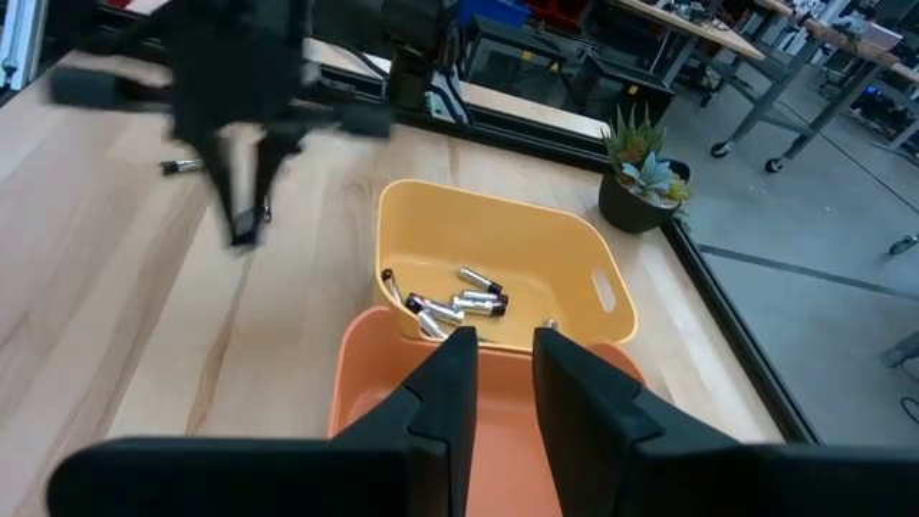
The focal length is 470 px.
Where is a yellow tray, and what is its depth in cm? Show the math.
Position in the image: (527, 244)
Endpoints: (377, 254), (623, 285)
Size in the image = sqrt((623 - 377)^2 + (285 - 254)^2) = 248 px
Physical size: about 20.9 cm
Distance = focal length * physical size / size in the image = 470 * 20.9 / 248 = 39.6 cm
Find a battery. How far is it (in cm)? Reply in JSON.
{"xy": [486, 285], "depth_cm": 42.7}
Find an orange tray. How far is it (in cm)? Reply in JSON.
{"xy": [511, 488], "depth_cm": 30.4}
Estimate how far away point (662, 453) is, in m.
0.05
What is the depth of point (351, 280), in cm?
38.7
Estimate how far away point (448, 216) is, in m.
0.41
